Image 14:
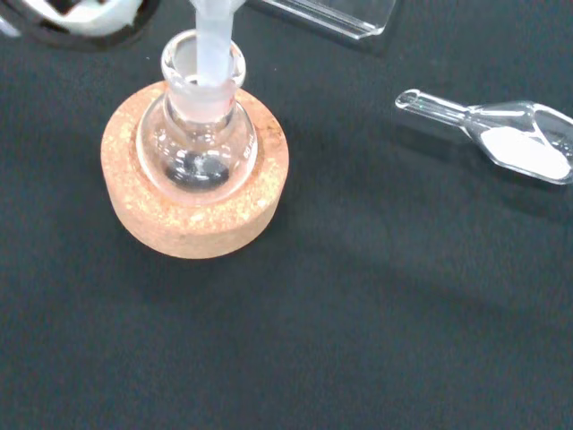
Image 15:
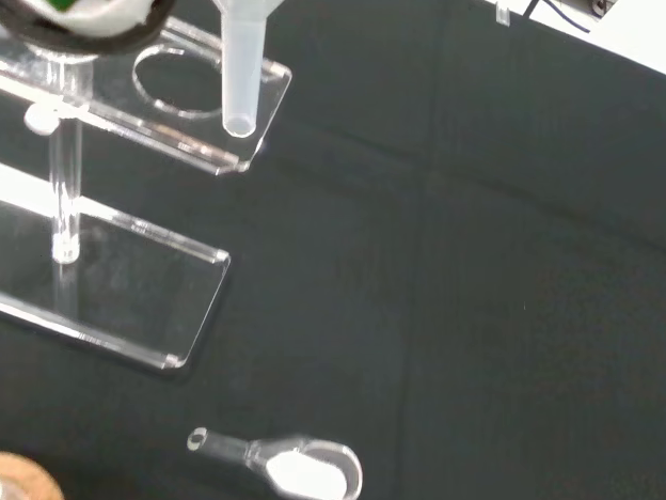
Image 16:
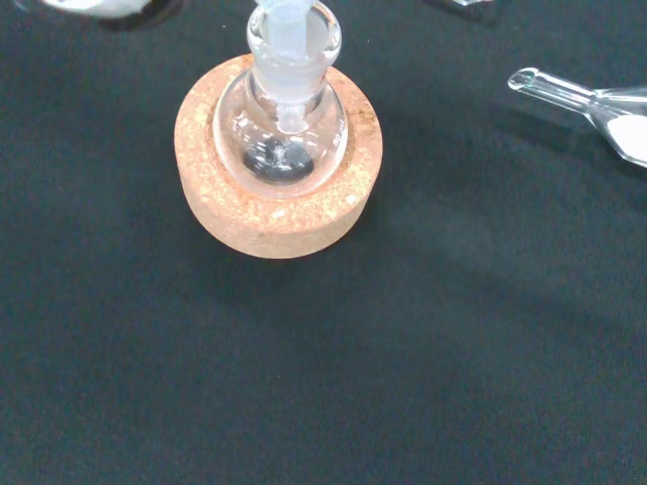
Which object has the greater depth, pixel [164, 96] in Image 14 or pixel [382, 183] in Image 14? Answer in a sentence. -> Depth comparison of pixel [164, 96] in Image 14 and pixel [382, 183] in Image 14: the farther is pixel [382, 183] in Image 14.
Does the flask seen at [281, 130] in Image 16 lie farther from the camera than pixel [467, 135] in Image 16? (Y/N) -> N.
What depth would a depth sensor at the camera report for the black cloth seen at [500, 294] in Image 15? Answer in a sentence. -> The picture puts the black cloth seen at [500, 294] in Image 15 at a depth of 0.55 m.
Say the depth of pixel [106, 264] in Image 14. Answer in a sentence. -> Pixel [106, 264] in Image 14 appears at a camera distance of 0.23 m.
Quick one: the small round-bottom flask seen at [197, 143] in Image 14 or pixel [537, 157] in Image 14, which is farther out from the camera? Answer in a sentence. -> Between the small round-bottom flask seen at [197, 143] in Image 14 and pixel [537, 157] in Image 14, the one that lies farther from the camera is pixel [537, 157] in Image 14.
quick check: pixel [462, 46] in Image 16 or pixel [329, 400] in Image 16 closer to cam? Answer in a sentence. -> For pixel [462, 46] in Image 16 versus pixel [329, 400] in Image 16, closer to the camera is pixel [329, 400] in Image 16.
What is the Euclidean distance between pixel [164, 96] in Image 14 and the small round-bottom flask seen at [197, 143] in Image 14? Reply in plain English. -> Straight-line distance, pixel [164, 96] in Image 14 to the small round-bottom flask seen at [197, 143] in Image 14: 0.02 m.
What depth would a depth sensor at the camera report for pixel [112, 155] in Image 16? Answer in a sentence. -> The z-distance from the camera to pixel [112, 155] in Image 16 is 0.25 m.
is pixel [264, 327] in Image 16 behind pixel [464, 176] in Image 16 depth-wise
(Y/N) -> N.
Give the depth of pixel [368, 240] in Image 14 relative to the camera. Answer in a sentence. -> The distance between the lens and pixel [368, 240] in Image 14 is 0.26 m.
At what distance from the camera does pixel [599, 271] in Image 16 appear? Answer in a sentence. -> Relative to the camera, pixel [599, 271] in Image 16 sits at a depth of 0.26 m.
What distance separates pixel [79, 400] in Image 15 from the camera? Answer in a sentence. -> In camera coordinates, pixel [79, 400] in Image 15 has a depth of 0.39 m.
